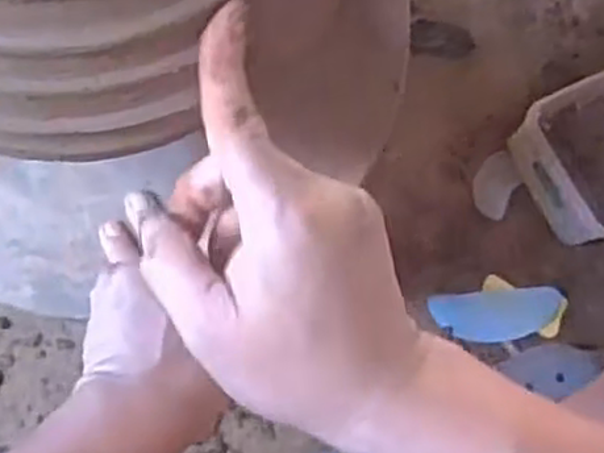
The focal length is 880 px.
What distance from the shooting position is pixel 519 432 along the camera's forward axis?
0.346 meters

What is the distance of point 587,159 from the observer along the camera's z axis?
2.866ft

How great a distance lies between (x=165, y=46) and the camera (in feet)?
1.097

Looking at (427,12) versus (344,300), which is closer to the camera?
(344,300)

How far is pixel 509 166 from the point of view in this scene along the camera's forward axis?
33.86 inches

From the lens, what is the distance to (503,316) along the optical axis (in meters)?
0.836

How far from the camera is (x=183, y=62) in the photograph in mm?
342

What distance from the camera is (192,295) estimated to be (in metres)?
0.341

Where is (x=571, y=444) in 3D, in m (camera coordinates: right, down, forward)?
(0.097, 0.078, 0.343)

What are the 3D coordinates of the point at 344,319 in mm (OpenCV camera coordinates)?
(15, 34, 336)

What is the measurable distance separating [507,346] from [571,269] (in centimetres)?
10.3

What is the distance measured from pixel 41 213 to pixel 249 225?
261 mm

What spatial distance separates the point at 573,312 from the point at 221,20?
24.36 inches

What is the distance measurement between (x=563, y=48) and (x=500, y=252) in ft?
0.713

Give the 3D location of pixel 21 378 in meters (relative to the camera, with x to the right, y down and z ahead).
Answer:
(-0.253, 0.137, 0.786)

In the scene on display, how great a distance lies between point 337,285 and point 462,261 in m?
0.523

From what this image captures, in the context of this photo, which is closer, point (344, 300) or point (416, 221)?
point (344, 300)

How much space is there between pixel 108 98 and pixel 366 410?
0.510 ft

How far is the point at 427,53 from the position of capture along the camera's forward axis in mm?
846

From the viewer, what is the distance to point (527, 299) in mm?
834
